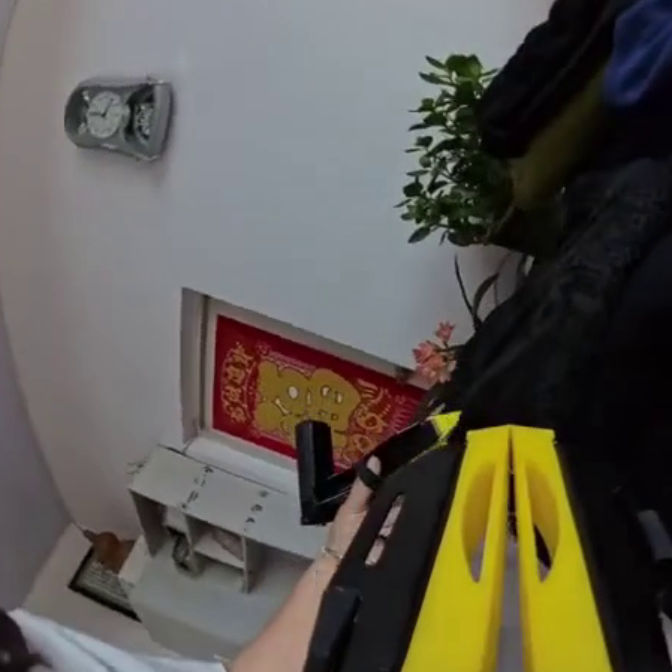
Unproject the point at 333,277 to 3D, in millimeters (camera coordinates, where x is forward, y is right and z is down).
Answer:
(1376, -14, -183)

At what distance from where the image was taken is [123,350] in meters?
1.890

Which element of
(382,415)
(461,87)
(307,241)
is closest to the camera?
(461,87)

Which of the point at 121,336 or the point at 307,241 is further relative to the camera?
the point at 121,336

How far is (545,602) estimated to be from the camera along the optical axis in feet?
0.181

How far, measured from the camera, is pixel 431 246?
121.4 cm

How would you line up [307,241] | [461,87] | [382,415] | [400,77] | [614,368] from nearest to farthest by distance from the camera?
[614,368], [461,87], [400,77], [307,241], [382,415]

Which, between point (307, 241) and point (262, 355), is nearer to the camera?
point (307, 241)

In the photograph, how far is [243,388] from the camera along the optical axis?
1932 mm

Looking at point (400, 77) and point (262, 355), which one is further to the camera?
point (262, 355)

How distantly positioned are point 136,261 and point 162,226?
0.660 feet

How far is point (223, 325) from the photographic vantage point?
1.797 meters

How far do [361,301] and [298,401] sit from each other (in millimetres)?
657

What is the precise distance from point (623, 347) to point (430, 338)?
1.156m

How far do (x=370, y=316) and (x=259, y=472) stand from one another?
1.082m

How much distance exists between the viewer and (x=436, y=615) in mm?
59

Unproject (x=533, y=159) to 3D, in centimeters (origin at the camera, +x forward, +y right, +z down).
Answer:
(47.1, 22.1, -22.9)

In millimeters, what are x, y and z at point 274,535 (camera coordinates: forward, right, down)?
(1807, -320, 863)

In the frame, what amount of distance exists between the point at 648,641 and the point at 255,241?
57.14 inches

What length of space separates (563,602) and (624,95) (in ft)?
1.193

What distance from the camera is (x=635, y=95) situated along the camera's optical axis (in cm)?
24.6

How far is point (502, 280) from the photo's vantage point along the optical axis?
107.9 cm

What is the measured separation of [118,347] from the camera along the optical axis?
1.890 meters
